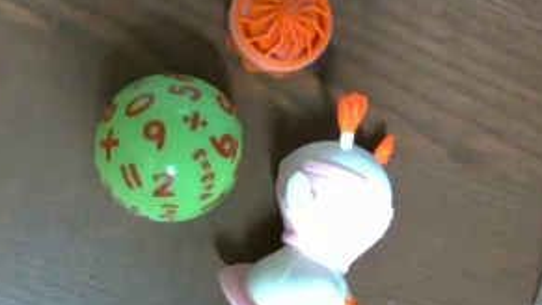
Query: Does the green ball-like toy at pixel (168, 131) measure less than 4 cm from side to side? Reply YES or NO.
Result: NO
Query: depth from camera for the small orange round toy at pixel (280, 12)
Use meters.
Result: 0.296 m
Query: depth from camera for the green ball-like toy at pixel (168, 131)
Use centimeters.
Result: 24.2 cm
